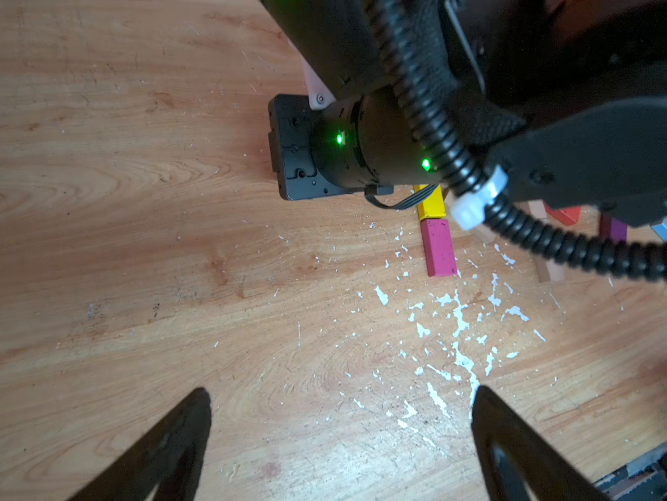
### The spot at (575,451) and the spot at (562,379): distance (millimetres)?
68

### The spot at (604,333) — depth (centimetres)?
35.1

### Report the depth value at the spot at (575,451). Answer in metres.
0.307

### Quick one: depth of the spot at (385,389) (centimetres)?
27.9

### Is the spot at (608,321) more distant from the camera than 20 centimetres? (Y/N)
Y

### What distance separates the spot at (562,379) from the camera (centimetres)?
32.4

